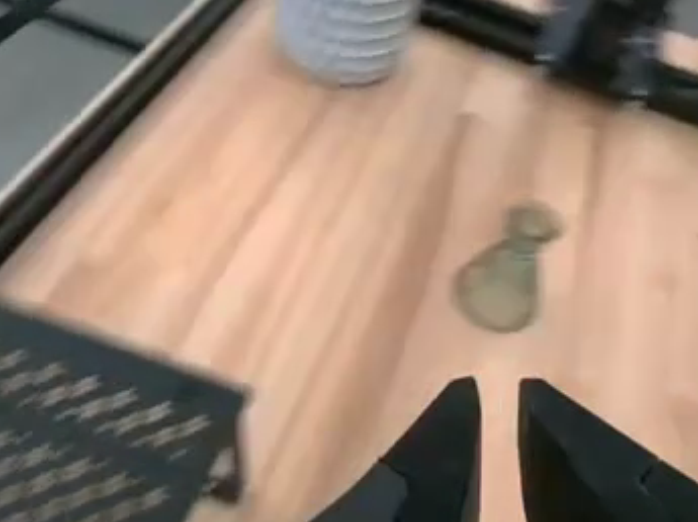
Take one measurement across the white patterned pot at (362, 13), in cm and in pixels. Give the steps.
True span ≈ 12.3 cm
Opposite edges: (279, 1), (415, 21)
Span in pixels = √((415 - 279)² + (21 - 1)²) = 137 px
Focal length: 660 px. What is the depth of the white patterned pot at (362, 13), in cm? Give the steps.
Depth = focal length · true span / span in pixels = 660 · 12.3 / 137 = 59.3 cm
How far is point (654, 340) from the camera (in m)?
0.531
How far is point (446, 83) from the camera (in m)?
0.663
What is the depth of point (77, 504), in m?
0.241
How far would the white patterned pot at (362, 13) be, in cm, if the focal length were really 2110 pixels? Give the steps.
Depth = focal length · true span / span in pixels = 2110 · 12.3 / 137 = 189.4 cm
